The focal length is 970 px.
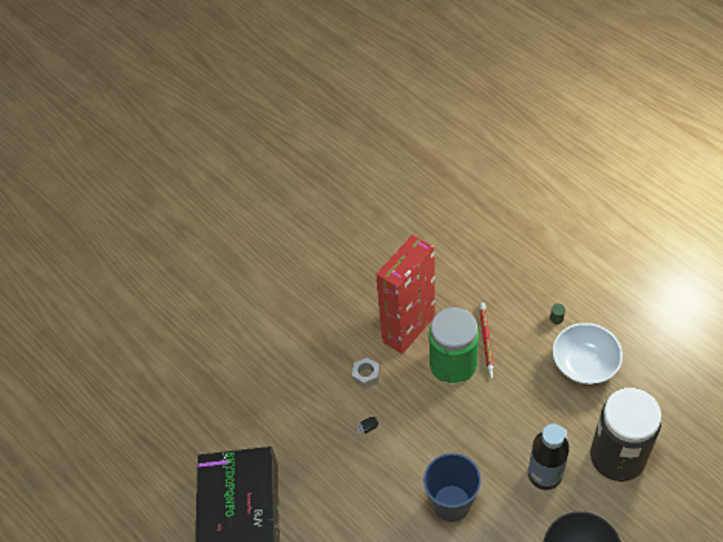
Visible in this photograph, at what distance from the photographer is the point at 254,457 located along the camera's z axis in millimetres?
1375

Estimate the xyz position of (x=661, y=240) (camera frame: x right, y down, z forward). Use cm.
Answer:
(51.5, -5.3, 161.5)

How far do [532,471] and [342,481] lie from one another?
27.4 centimetres

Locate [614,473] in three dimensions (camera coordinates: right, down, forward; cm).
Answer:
(35.9, 28.8, 134.9)

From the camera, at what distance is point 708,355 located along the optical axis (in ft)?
4.854

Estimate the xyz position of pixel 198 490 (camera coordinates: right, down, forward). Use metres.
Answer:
(-0.220, 0.299, 1.353)

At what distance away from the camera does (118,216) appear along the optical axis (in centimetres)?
172.1

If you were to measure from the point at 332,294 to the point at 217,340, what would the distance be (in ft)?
0.648

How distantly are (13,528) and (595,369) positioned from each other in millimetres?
871

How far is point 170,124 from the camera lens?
184.3 centimetres

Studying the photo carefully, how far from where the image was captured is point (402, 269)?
1.384 metres

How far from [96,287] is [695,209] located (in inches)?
40.40

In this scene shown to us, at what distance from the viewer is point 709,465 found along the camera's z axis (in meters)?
1.375

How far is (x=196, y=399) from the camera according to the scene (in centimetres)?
150.3

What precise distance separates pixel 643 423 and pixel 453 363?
297 mm

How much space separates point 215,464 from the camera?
137.4 centimetres

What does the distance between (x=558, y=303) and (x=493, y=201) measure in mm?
253

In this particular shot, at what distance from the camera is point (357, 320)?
5.133 ft
